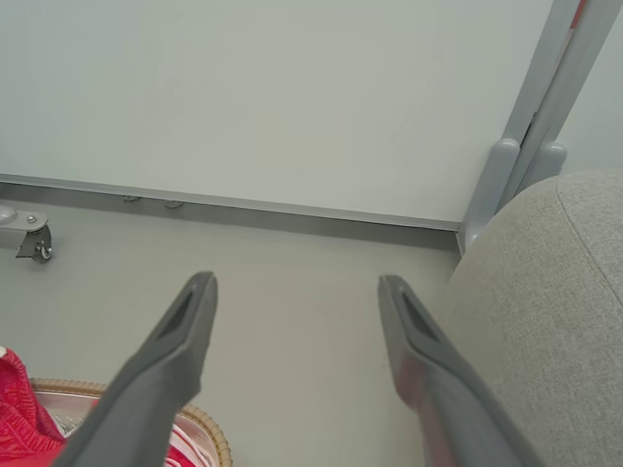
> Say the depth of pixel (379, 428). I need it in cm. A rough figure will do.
51 centimetres
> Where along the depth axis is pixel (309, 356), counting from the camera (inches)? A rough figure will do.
23 inches
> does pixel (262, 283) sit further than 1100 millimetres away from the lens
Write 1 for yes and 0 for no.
0
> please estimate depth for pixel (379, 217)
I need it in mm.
724 millimetres
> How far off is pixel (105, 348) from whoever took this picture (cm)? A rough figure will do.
56 centimetres
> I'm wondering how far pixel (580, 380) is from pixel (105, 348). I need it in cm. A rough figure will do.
57 centimetres
